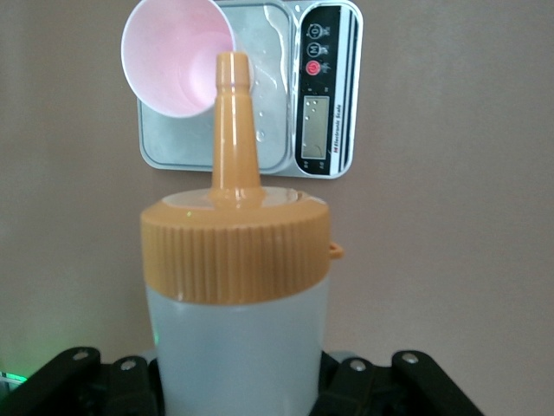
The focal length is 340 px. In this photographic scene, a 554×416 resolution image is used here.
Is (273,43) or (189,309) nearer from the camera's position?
(189,309)

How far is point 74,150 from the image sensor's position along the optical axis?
14.72 inches

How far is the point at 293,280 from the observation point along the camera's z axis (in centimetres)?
9.3

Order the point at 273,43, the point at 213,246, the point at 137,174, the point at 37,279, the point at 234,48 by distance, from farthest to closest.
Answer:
the point at 37,279 → the point at 137,174 → the point at 273,43 → the point at 234,48 → the point at 213,246

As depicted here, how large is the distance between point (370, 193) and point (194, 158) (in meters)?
0.170

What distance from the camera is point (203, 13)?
0.694 ft

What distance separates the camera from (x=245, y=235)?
8.4cm

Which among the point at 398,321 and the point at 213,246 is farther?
the point at 398,321

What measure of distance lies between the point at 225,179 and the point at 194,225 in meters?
0.020

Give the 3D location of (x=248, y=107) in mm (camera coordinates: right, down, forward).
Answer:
(-9, -31, 100)

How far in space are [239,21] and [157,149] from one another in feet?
0.440

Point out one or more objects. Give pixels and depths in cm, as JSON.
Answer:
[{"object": "sauce", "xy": [235, 286], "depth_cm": 8.5}]

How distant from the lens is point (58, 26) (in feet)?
1.132

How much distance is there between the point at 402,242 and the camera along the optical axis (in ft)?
1.071

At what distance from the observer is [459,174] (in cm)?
30.3

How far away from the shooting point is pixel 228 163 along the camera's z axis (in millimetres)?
98

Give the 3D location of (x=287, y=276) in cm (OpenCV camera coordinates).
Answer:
(0.2, 1.8, 9.1)

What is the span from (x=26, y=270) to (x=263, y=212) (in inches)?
18.58
